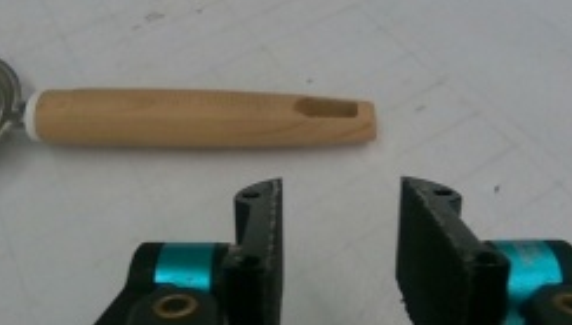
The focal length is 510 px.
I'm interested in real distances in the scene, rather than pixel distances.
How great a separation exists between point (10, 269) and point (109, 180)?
43 mm

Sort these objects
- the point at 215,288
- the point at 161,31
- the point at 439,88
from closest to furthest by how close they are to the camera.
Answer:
the point at 215,288, the point at 439,88, the point at 161,31

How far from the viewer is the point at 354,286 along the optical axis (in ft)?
0.496

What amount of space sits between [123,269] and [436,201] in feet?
0.354

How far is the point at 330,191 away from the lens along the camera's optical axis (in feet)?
0.566

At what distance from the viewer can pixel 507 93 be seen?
0.640 ft

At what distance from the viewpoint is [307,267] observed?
156 mm

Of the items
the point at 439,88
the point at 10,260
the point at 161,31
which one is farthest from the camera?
the point at 161,31

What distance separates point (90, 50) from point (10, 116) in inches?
2.02

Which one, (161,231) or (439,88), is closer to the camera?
(161,231)

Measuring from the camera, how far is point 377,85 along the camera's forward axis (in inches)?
7.94

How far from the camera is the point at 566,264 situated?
0.077 metres

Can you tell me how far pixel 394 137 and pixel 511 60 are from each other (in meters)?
0.064

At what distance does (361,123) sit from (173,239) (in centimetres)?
7.4

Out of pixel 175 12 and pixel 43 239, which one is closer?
pixel 43 239

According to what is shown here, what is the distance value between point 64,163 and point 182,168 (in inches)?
1.76

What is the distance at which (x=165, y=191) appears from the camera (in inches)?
6.98

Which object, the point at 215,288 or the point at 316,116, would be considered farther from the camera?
the point at 316,116

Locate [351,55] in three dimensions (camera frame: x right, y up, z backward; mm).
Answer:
(27, 43, -213)

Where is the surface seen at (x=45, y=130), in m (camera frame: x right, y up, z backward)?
(-0.083, 0.011, -0.178)

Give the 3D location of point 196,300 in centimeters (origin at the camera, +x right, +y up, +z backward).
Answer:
(-1.3, -1.9, -7.1)

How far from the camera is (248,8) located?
237 millimetres

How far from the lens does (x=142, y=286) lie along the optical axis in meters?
0.081
